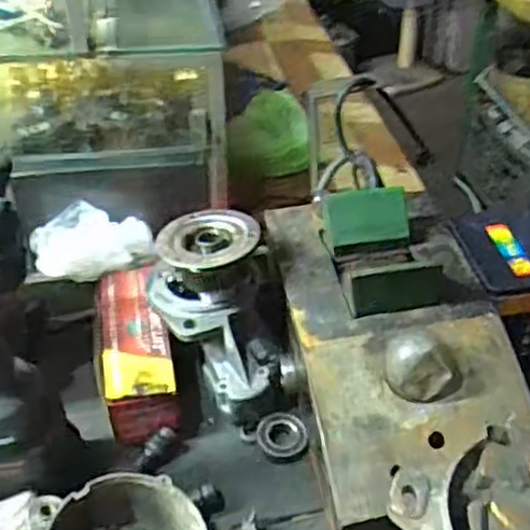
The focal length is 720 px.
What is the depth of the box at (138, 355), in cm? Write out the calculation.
Edges: (116, 271), (146, 440)
Real size ~ 17.0 cm
Apparent size = sqrt((146 - 116)**2 + (440 - 271)**2) = 172 px
Distance from the camera = focal length * real size / apparent size = 720 * 17.0 / 172 = 71.2 cm
